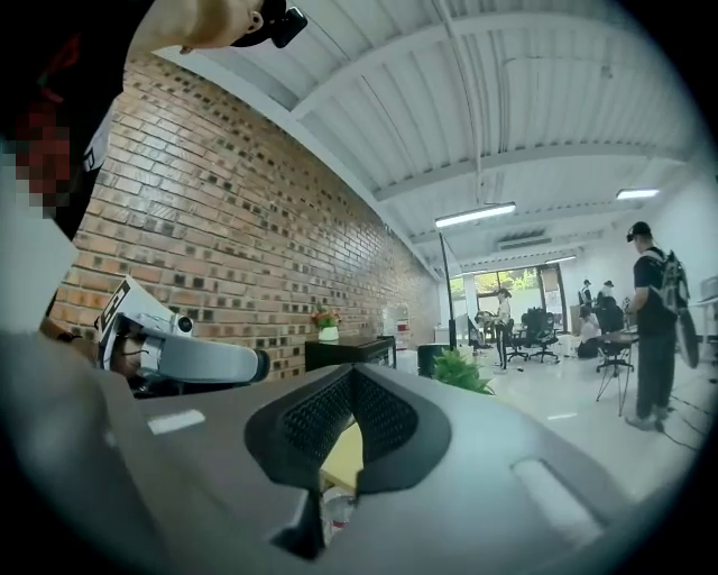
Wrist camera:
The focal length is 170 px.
What depth would a depth sensor at the camera report for the plant seen at <458, 367>? Use a full sentence.
Answer:
Along the camera's viewing axis, the plant seen at <458, 367> is 483 mm out.
Is it the surface at <458, 381> or the surface at <362, 359> that's farther from the camera? Use a full sentence.
Answer:
Checking the surface at <458, 381> against the surface at <362, 359>, the farther from the camera turns out to be the surface at <362, 359>.
I'm wondering how far the surface at <362, 359> is from the plant seen at <458, 367>. Use a full sentence.
Answer:
The direct distance between the plant seen at <458, 367> and the surface at <362, 359> works out to 412 mm.
